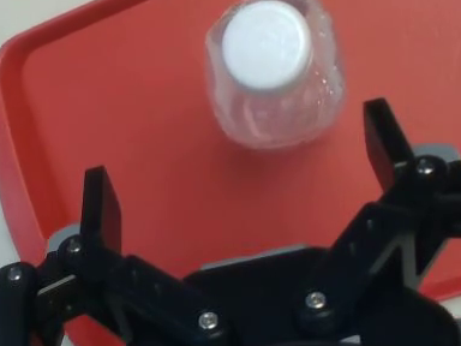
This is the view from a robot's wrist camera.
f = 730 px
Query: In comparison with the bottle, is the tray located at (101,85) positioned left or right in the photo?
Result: left
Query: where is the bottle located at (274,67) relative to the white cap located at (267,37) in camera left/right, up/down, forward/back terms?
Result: 0.3 cm to the right, 1.0 cm down and 0.1 cm forward
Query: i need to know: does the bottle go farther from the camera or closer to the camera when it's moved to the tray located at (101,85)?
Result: farther
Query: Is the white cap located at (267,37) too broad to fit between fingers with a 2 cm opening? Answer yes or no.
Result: yes
